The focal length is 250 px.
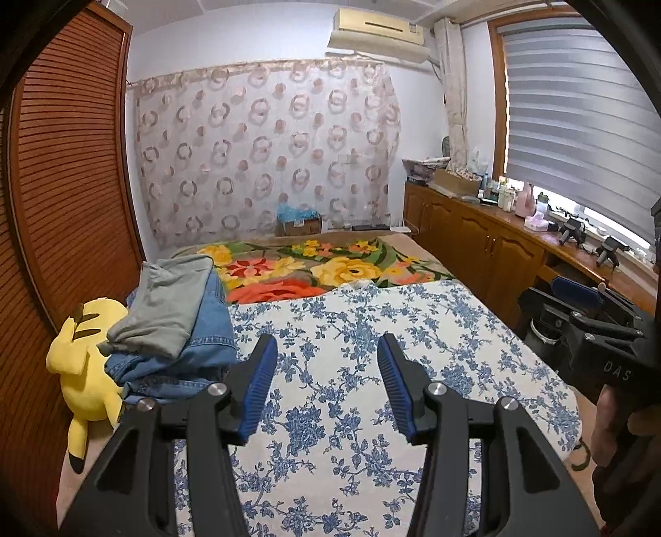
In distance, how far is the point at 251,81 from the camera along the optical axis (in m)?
1.523

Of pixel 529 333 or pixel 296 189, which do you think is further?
pixel 296 189

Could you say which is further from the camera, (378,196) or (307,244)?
(378,196)

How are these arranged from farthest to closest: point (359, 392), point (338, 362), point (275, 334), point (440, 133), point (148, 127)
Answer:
point (440, 133) → point (148, 127) → point (275, 334) → point (338, 362) → point (359, 392)

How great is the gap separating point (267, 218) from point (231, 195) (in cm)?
37.3

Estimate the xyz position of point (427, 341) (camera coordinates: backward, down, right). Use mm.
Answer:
(-395, 112, 167)

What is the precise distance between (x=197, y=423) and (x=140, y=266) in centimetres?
140.0

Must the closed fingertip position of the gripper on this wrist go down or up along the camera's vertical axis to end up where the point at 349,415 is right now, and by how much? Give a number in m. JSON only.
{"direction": "down", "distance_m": 0.141}

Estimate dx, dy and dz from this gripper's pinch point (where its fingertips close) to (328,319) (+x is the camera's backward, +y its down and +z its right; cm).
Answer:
(-31.9, 4.6, -0.1)

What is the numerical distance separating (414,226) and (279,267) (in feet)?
4.942

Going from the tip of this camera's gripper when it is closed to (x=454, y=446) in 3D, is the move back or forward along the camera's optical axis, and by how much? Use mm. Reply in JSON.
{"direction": "back", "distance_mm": 81}

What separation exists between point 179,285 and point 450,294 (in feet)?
1.729

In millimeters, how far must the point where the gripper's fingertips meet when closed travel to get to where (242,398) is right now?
66

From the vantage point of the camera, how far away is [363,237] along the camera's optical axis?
1.545 meters

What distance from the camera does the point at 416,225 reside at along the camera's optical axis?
2210mm

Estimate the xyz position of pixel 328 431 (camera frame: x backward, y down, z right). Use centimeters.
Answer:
(-26.3, 18.7, 0.0)

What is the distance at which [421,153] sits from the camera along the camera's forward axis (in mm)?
2138

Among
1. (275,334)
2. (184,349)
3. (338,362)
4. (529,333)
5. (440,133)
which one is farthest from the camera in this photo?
(440,133)

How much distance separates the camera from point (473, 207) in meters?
1.479

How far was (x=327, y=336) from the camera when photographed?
16.33 inches

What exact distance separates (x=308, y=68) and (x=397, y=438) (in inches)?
90.97

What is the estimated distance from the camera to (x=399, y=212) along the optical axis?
236.4cm

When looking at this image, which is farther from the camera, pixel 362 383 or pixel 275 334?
pixel 275 334

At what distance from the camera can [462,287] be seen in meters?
0.538

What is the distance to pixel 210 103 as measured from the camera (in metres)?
1.518

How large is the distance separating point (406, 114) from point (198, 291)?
93.24 inches

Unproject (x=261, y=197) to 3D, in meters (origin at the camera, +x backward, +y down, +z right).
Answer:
(-2.014, -0.649, -0.564)
